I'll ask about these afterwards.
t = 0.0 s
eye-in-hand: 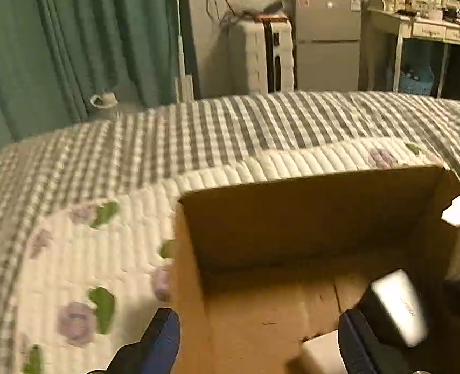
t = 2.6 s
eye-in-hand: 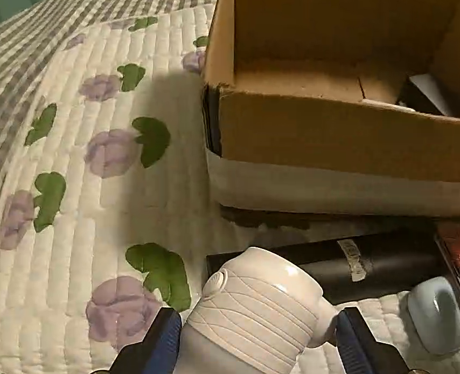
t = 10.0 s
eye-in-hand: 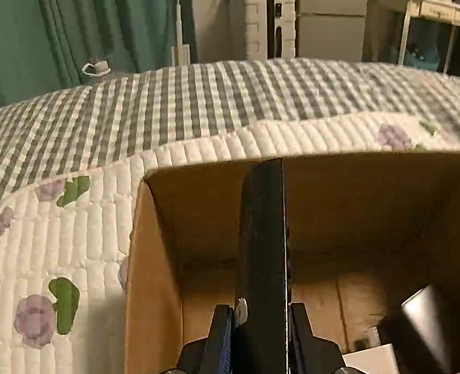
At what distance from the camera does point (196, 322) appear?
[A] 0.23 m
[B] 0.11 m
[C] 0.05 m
[A] 0.23 m
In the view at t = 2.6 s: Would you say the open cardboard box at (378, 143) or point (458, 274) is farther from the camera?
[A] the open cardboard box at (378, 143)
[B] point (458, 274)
[B] point (458, 274)
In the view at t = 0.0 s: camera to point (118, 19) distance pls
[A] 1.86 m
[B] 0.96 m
[A] 1.86 m
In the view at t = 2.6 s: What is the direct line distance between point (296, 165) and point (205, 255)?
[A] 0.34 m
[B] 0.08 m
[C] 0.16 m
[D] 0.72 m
[B] 0.08 m
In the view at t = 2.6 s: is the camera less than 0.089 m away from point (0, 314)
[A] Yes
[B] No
[B] No
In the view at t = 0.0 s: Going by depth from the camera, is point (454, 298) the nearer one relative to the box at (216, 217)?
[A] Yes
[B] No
[A] Yes
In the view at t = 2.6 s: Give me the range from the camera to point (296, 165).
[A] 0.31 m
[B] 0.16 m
[B] 0.16 m
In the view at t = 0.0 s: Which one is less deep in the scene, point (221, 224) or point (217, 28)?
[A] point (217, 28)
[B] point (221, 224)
[B] point (221, 224)
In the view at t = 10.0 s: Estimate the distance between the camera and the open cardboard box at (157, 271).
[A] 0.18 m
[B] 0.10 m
[A] 0.18 m
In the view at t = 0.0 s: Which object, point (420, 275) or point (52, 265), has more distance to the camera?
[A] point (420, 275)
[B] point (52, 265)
[B] point (52, 265)
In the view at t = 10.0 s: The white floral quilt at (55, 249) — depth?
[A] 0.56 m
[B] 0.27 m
[B] 0.27 m
